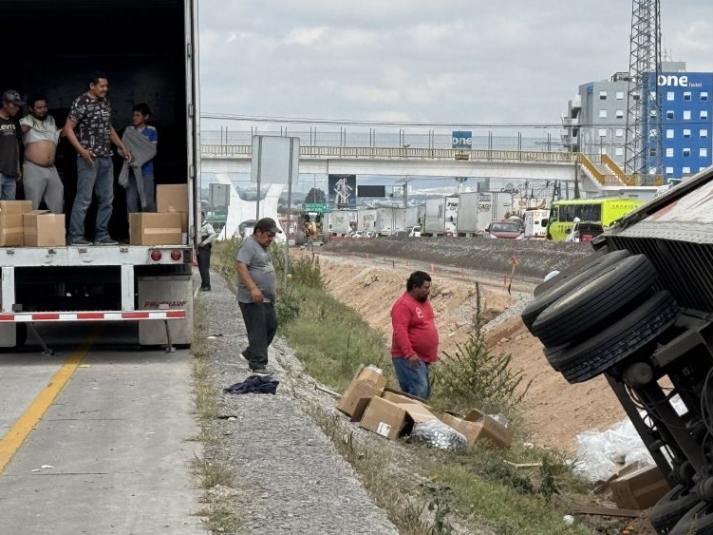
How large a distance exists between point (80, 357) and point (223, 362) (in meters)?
1.75

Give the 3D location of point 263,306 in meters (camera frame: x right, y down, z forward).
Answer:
(-0.93, 0.39, 12.96)

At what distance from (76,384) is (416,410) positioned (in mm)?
3299

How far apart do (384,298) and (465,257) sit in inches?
606

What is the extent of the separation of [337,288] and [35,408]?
38418 mm

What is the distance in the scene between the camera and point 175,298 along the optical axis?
48.3 feet

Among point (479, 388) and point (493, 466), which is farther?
point (479, 388)

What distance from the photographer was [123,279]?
1419 centimetres

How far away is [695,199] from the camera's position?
28.0 feet

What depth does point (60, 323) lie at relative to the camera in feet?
61.4

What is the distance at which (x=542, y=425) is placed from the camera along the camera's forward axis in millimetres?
17582

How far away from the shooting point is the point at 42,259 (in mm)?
14077

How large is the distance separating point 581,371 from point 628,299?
49cm

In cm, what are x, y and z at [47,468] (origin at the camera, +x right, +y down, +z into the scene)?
(-197, 128, 823)

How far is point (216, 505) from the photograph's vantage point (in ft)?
23.2

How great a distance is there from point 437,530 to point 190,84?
880 cm

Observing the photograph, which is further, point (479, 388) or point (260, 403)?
point (479, 388)

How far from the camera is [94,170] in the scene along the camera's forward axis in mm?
15072

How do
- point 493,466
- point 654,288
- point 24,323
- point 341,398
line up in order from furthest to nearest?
point 24,323 > point 341,398 > point 493,466 > point 654,288

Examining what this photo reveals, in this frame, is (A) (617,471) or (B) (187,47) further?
(B) (187,47)

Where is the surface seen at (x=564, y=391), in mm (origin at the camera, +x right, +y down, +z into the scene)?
(3038, 1818, 19083)

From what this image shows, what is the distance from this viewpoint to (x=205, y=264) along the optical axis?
2707 cm

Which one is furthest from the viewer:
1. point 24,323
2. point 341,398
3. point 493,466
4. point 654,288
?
point 24,323
